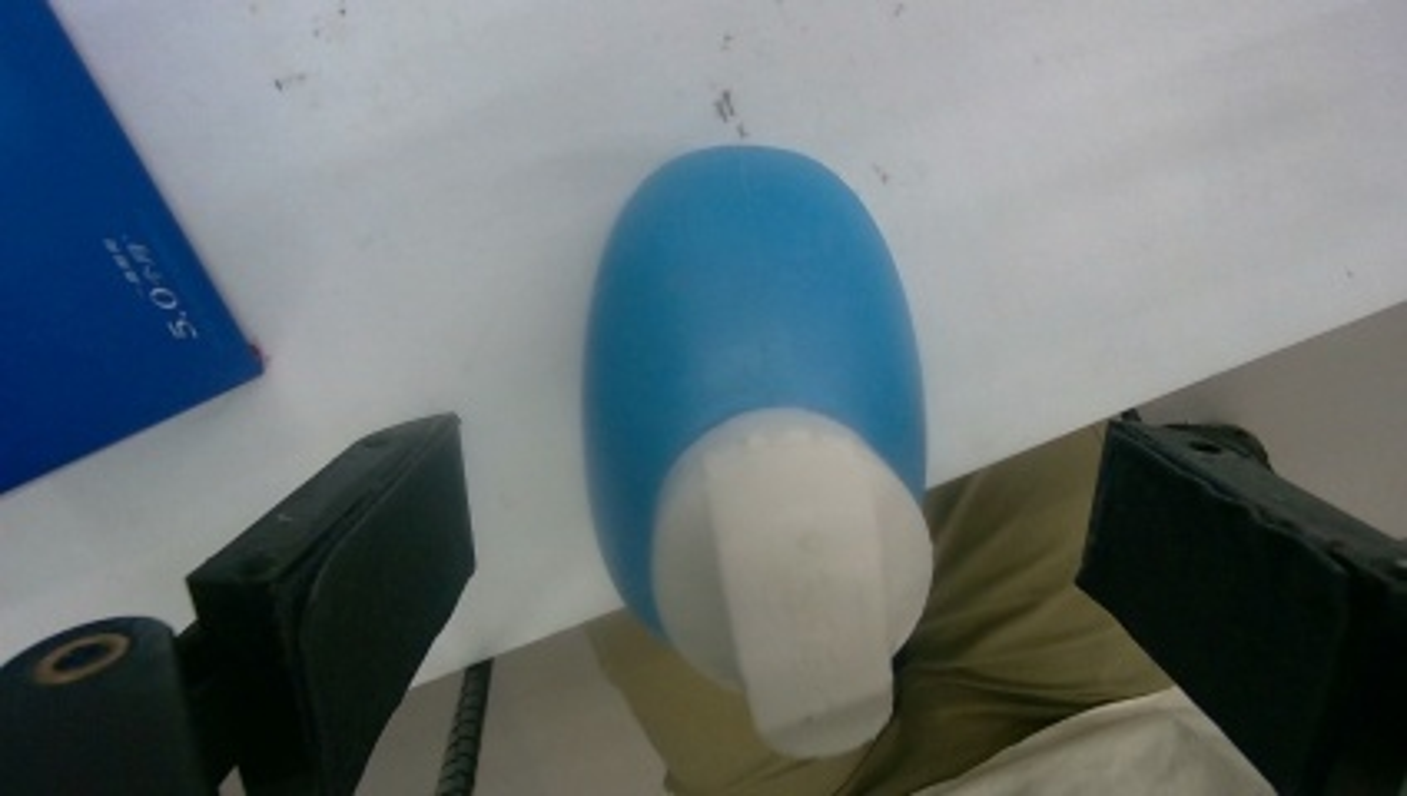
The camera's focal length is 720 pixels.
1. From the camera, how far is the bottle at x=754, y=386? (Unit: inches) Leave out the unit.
4
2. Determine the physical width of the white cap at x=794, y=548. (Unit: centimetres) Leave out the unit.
3
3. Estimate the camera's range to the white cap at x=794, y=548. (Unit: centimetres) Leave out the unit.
8
